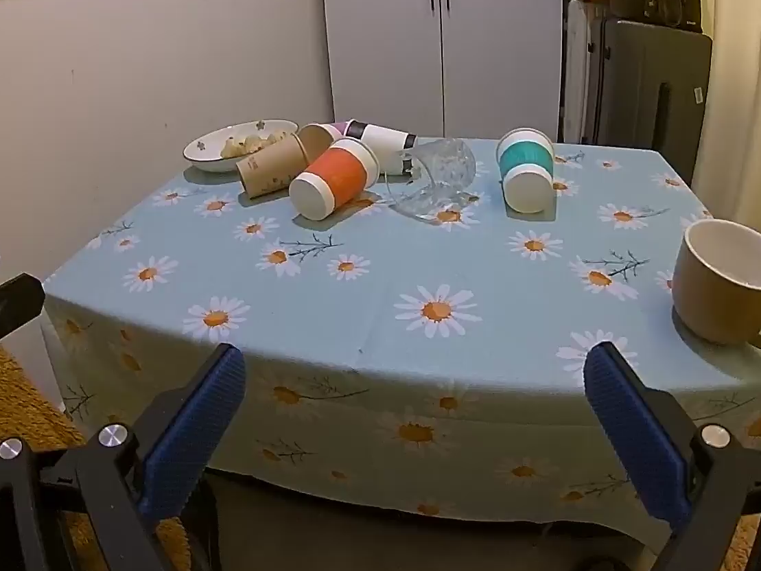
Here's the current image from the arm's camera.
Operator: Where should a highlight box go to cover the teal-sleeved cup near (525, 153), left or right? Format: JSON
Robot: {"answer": "right"}
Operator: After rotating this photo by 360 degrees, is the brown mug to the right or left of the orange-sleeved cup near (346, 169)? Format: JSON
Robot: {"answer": "right"}
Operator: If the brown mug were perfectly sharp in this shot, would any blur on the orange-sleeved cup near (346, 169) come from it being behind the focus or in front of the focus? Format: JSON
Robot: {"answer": "behind the focus"}
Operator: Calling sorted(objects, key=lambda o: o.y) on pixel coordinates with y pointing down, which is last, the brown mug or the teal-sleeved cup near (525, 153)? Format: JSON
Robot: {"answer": "the brown mug"}
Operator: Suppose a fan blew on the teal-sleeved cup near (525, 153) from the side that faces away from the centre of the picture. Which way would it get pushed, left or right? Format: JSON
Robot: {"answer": "left"}
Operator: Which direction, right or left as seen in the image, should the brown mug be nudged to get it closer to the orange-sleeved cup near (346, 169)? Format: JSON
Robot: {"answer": "left"}
